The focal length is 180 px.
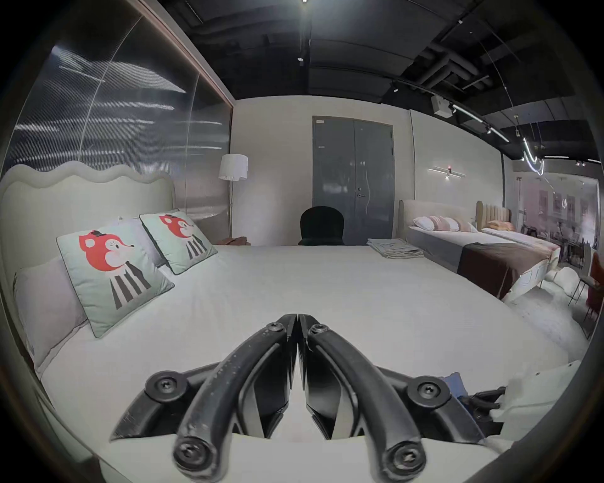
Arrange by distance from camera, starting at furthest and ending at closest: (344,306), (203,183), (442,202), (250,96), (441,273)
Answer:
(442,202) > (250,96) > (203,183) > (441,273) > (344,306)

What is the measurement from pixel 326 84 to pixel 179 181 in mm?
2509

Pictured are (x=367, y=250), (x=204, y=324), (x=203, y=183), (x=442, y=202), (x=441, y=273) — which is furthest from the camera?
(x=442, y=202)

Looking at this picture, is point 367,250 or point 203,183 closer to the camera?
point 367,250

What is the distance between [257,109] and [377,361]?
336.9cm

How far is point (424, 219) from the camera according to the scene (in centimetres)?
241.4

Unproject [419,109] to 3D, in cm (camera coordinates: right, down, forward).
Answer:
(230.5, -261.4, 238.8)

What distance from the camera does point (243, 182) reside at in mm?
2632

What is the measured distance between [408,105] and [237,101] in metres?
3.17

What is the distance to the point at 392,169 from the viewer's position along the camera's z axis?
2678mm

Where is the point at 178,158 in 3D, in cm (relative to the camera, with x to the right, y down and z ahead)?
(-120.1, -80.3, 133.9)

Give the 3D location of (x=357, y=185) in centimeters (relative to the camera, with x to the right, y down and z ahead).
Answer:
(88.9, -91.0, 273.6)

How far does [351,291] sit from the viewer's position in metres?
0.64

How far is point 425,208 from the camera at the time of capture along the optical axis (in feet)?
8.53

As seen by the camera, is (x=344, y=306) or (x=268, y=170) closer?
(x=344, y=306)

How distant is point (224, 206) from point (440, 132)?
429.8cm

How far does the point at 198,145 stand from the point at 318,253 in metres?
1.84

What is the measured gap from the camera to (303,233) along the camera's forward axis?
75.89 inches

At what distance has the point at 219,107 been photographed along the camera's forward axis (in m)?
1.95

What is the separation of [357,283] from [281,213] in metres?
2.22

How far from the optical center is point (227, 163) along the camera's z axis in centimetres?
187.6

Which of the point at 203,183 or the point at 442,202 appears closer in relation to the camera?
the point at 203,183

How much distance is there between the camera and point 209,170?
1.99 metres
